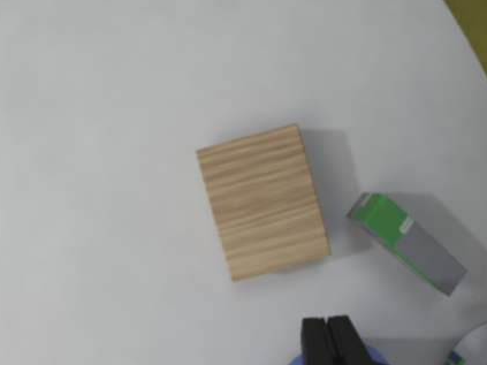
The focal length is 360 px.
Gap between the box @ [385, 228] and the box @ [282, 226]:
17 mm
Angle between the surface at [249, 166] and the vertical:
90 degrees
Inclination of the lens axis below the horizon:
90 degrees
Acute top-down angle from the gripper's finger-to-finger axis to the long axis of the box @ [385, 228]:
38 degrees
